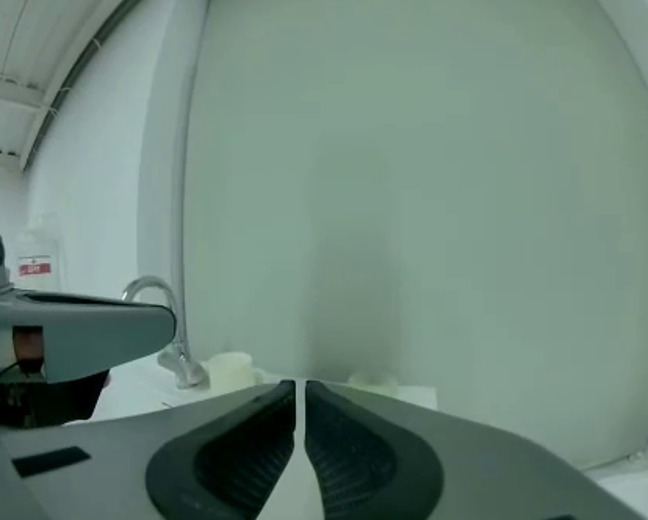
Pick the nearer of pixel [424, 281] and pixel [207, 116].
pixel [424, 281]

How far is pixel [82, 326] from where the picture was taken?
0.069 metres

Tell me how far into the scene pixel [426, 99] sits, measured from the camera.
0.478 metres

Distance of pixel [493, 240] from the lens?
0.444 metres

